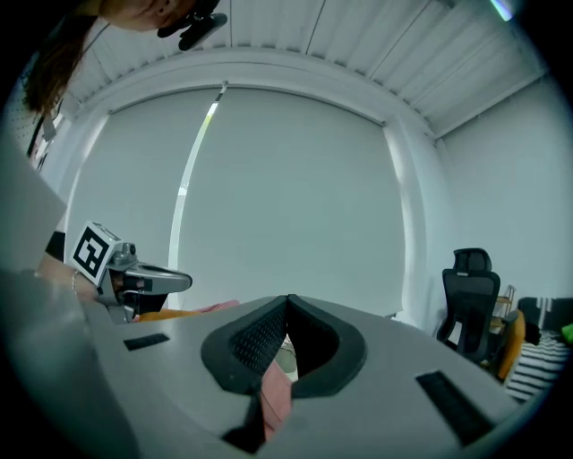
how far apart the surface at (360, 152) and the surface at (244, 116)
~103.5 centimeters

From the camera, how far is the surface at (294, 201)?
~84.6 centimeters

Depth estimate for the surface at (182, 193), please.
~70.3 centimeters

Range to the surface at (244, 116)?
~85.8 centimeters

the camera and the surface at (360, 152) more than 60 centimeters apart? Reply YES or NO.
YES

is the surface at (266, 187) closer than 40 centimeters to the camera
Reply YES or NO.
NO

